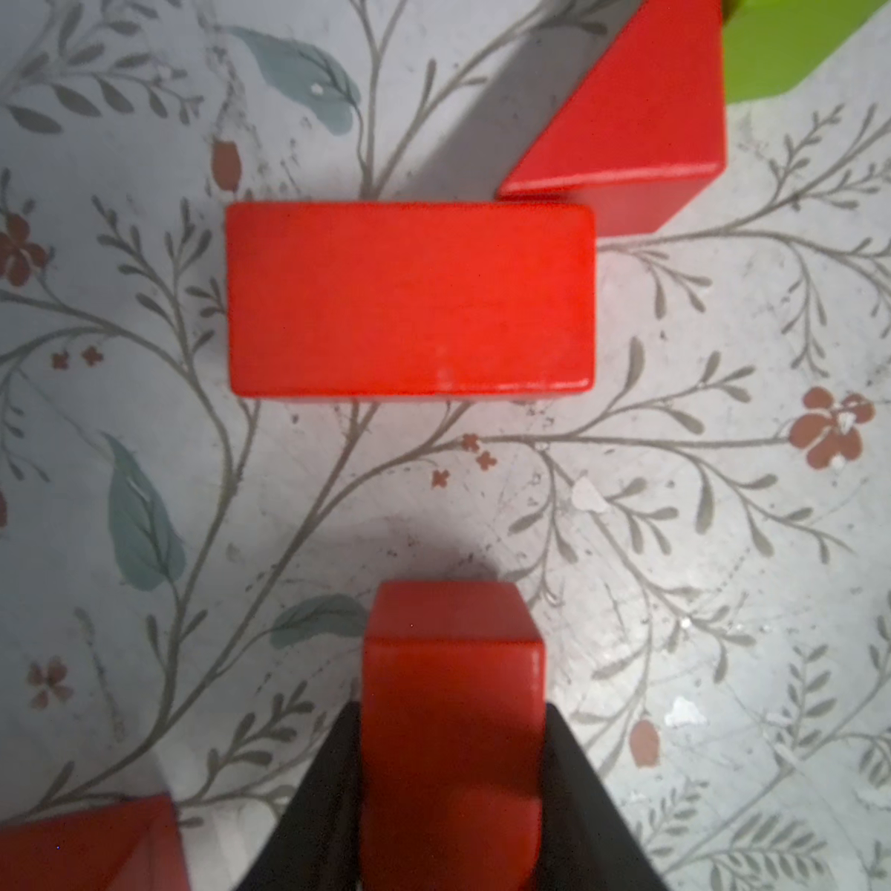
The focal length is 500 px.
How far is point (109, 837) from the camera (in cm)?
10.0
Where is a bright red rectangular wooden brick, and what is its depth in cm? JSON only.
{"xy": [408, 298], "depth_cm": 7.9}
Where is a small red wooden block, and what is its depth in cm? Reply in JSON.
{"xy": [451, 663], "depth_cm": 8.2}
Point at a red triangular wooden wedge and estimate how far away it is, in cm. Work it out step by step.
Pixel: (644, 116)
Edges: (584, 78), (714, 179)
Size in the image = sqrt((714 - 584)^2 + (179 - 78)^2) = 165 px
True size: about 2.6 cm
Distance = focal length * true size / size in the image = 500 * 2.6 / 165 = 7.9 cm
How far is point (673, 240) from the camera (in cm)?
10.8
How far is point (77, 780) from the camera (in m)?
0.108
